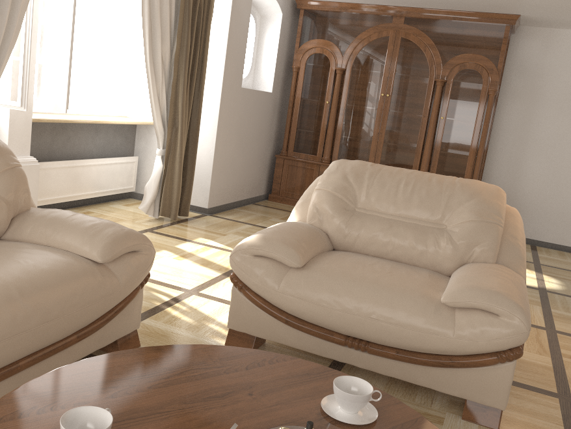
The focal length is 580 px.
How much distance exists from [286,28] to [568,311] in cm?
414

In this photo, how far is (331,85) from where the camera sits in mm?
6423

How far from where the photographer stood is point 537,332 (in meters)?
3.56

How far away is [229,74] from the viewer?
541 centimetres

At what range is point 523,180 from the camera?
20.9ft

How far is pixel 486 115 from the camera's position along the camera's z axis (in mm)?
5875

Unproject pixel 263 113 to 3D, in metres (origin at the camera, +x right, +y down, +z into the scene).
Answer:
(-0.24, -1.11, 6.34)

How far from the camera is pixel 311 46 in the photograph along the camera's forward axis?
6439 mm

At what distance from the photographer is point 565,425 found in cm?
246

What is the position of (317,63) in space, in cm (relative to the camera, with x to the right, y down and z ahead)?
(35, -170, 646)

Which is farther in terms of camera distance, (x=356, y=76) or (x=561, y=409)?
(x=356, y=76)

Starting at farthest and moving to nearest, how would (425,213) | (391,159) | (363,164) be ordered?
1. (391,159)
2. (363,164)
3. (425,213)

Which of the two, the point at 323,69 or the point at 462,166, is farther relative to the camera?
the point at 323,69

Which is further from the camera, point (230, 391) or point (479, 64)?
point (479, 64)

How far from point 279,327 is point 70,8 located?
268 centimetres

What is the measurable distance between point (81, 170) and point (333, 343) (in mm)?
3225

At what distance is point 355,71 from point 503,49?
1.51m

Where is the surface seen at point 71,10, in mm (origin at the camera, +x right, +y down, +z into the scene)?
(-1446, -1378, 3848)

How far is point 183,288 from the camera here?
135 inches

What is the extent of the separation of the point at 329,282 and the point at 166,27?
2.99m

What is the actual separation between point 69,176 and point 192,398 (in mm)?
3771

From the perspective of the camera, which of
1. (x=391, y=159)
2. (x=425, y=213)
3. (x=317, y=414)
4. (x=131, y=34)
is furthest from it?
(x=391, y=159)

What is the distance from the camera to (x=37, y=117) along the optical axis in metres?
4.22
